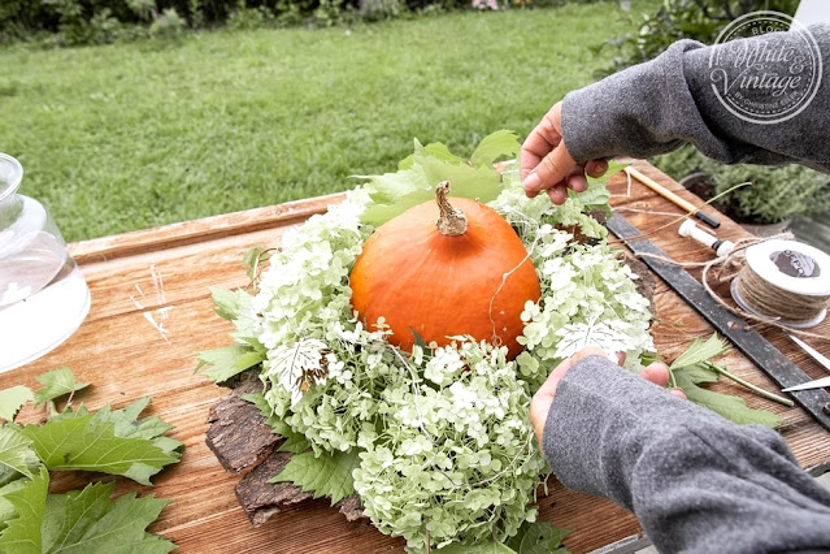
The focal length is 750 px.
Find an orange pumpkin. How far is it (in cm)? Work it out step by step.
Location: (446, 275)
Edge pixels: (352, 269), (538, 281)
Size in the image = sqrt((538 - 352)^2 + (281 - 269)^2) = 186 px
True size ≈ 15.4 cm
Distance = focal length * true size / size in the image = 750 * 15.4 / 186 = 62.1 cm
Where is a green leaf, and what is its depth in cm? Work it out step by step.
Location: (96, 448)
Edge pixels: (22, 431), (177, 461)
Size in the image = sqrt((177 - 22)^2 + (461 - 431)^2) = 158 px
True size ≈ 12.6 cm
Distance = focal length * true size / size in the image = 750 * 12.6 / 158 = 59.8 cm
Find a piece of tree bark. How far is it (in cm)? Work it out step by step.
Location: (239, 432)
Edge pixels: (229, 395), (250, 466)
Size in the image = sqrt((250 - 229)^2 + (466 - 395)^2) = 74 px
True size ≈ 6.0 cm
Distance = focal length * true size / size in the image = 750 * 6.0 / 74 = 60.8 cm
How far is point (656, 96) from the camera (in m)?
0.634
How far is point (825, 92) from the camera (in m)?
0.597
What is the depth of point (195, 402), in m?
0.700
